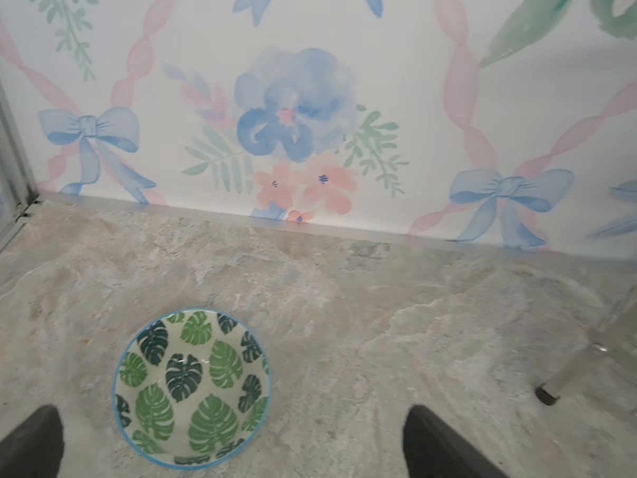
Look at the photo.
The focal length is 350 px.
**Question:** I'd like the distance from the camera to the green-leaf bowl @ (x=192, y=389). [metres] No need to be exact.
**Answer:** 0.31 m

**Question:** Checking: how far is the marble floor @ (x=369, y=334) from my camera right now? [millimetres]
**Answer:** 409 mm

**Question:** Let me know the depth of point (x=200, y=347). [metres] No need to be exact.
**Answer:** 0.32 m

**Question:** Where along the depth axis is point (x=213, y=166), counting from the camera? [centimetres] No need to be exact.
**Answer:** 48 cm

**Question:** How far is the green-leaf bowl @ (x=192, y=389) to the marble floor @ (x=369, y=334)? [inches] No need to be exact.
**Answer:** 8 in

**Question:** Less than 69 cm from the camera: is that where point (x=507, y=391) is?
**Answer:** yes

